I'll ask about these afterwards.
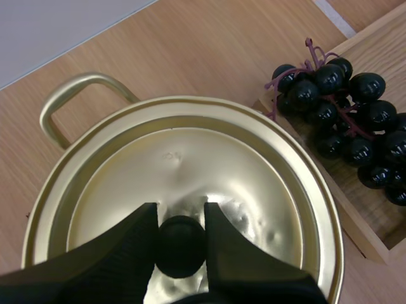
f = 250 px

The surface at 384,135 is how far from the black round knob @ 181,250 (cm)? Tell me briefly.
About 14.6 cm apart.
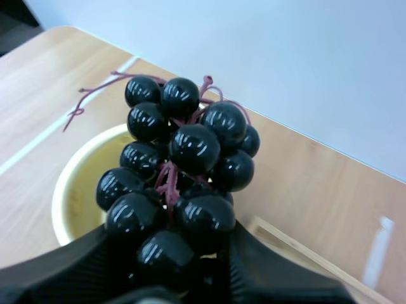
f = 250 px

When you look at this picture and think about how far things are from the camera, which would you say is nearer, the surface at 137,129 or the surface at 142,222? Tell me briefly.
Looks like the surface at 142,222.
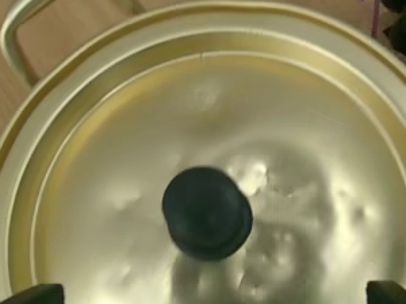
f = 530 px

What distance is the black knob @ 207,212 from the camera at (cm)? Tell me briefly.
Close to 15.0 cm.
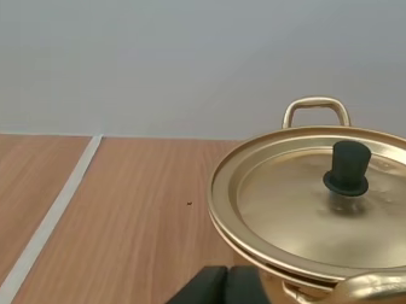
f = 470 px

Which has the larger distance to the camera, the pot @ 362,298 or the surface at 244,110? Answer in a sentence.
The more distant is the surface at 244,110.
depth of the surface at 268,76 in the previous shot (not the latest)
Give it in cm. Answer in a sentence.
It's roughly 19.3 cm from the lens.
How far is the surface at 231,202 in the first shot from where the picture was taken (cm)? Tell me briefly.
Depth: 13.8 cm.
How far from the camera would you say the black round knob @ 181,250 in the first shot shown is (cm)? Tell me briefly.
Around 11.2 cm.
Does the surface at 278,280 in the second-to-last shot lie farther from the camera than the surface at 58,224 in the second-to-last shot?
No.
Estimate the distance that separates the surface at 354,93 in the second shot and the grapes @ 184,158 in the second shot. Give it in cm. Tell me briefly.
23.7 cm
